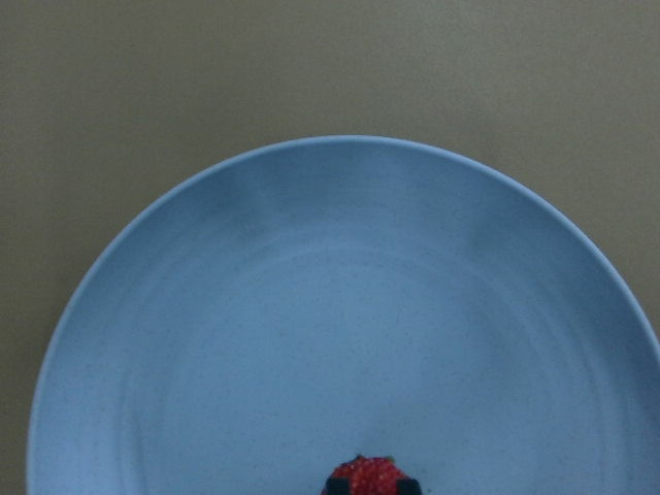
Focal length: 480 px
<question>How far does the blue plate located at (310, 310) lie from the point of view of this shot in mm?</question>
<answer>189</answer>
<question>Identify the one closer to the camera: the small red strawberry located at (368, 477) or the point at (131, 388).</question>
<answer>small red strawberry located at (368, 477)</answer>
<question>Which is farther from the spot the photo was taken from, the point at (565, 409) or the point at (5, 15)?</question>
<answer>point at (5, 15)</answer>
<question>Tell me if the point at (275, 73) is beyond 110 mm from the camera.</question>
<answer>Yes.</answer>
